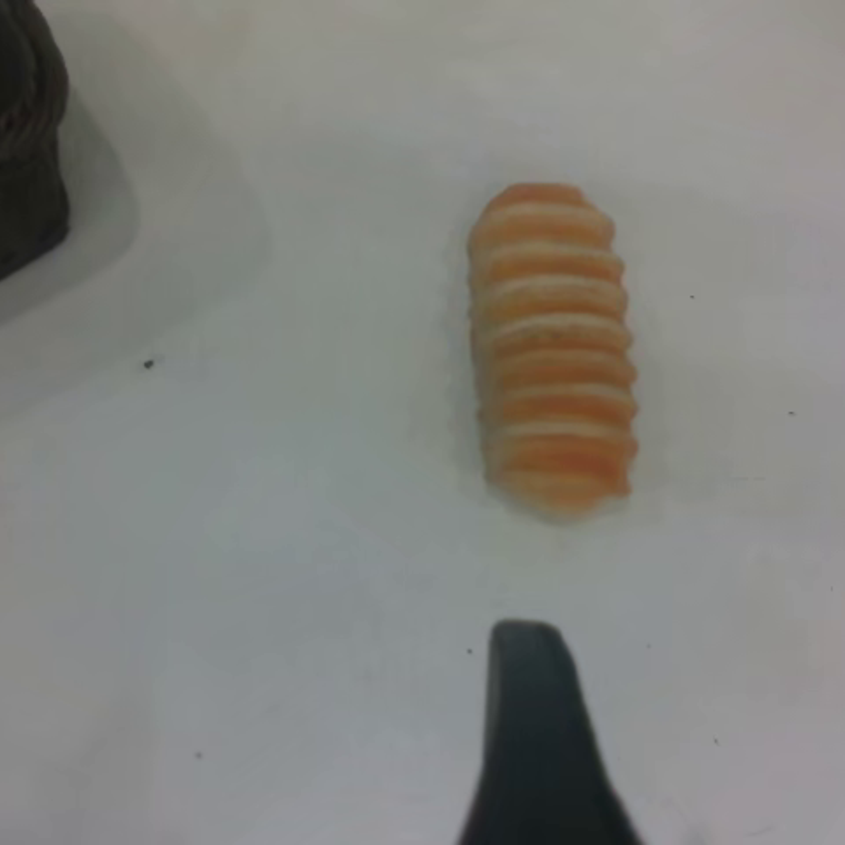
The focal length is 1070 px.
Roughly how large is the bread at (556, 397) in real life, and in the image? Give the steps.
Real size ≈ 14.8 cm
Endpoints: (535, 184), (569, 519)
Size in the image = √((569 − 535)² + (519 − 184)²) = 337 px
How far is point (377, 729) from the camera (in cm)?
41.3
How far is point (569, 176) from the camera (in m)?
0.51
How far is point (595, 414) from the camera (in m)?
0.41
